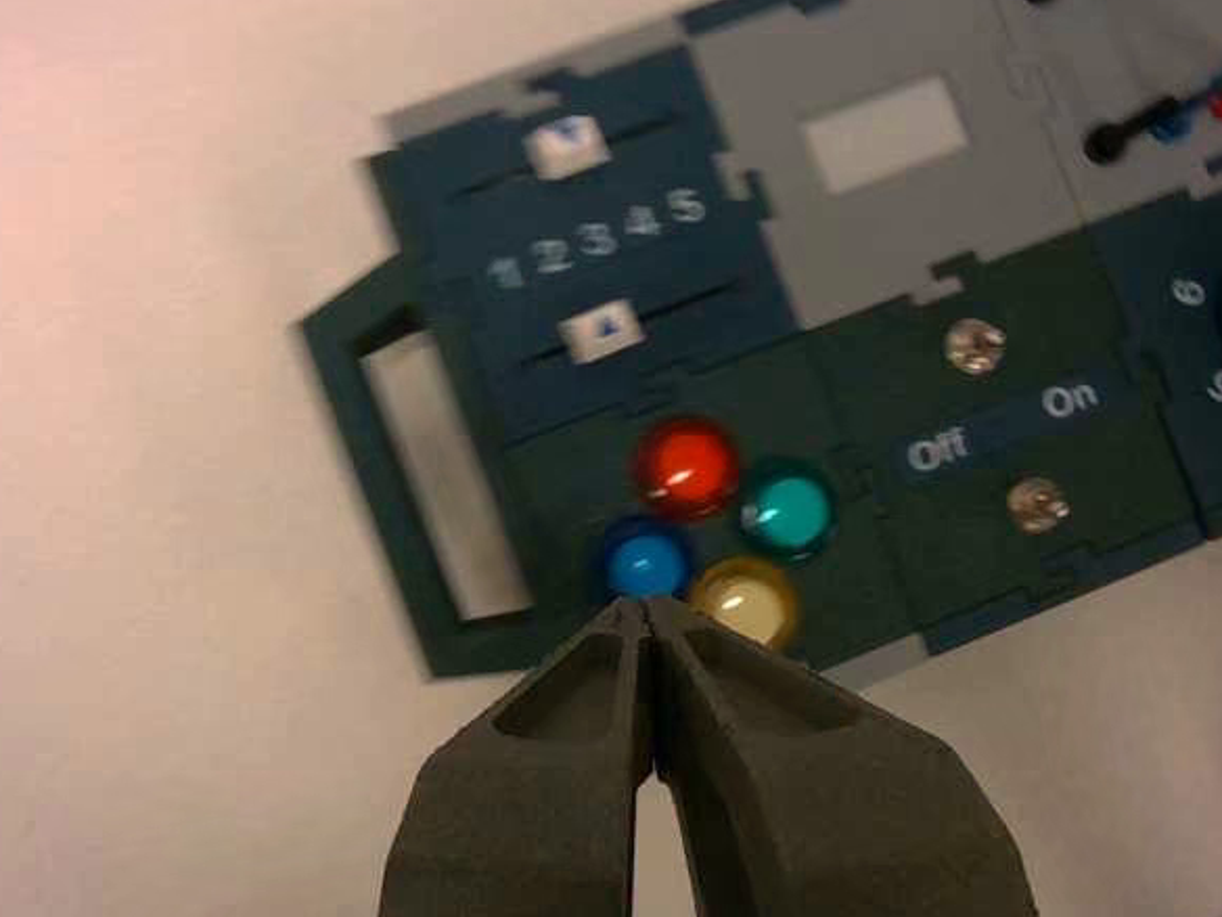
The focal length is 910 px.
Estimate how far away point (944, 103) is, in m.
0.29
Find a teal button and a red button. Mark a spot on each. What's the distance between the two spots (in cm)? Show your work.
Teal button: at (783, 511), depth ≈ 27.1 cm
Red button: at (685, 463), depth ≈ 26.9 cm
Difference in the image plane ≈ 3.3 cm
Depth difference = 27.1 - 26.9 = 0.2 cm
Distance = sqrt(difference in the image plane^2 + depth difference^2) = sqrt(3.3^2 + 0.2^2) = 3.3 cm
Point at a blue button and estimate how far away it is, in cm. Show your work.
Location: (645, 564)
Edge pixels: (607, 561), (687, 561)
Apparent size = 687 - 607 = 80 px
Real size ≈ 2.4 cm
Distance = focal length * real size / apparent size = 910 * 2.4 / 80 = 27.3 cm
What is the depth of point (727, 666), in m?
0.11
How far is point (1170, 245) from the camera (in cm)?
28.9
